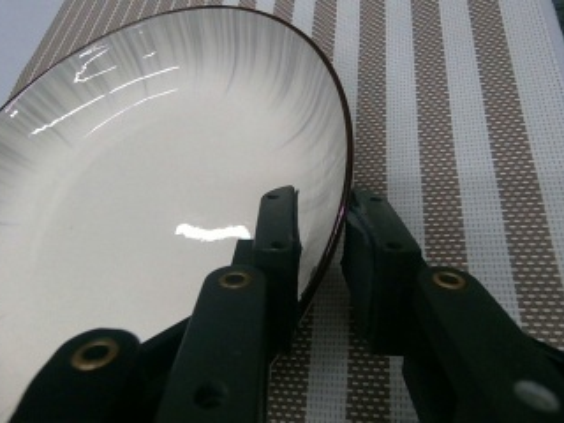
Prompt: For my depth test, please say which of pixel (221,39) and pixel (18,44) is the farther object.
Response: Pixel (18,44)

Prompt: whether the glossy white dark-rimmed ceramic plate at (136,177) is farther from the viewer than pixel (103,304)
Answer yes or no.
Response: Yes

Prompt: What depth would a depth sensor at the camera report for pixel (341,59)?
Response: 0.166 m

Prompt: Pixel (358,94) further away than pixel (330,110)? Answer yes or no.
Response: Yes

